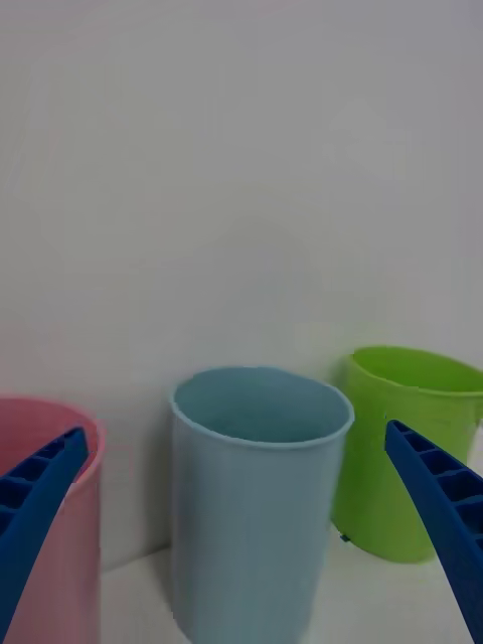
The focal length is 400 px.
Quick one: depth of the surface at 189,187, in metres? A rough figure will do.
0.37 m

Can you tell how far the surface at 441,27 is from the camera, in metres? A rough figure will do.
0.49 m

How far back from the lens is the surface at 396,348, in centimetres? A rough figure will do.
56 cm

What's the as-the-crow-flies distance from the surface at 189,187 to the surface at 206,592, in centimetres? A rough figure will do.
36 cm

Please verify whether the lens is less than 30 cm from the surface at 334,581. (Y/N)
N

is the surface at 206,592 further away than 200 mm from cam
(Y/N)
Y

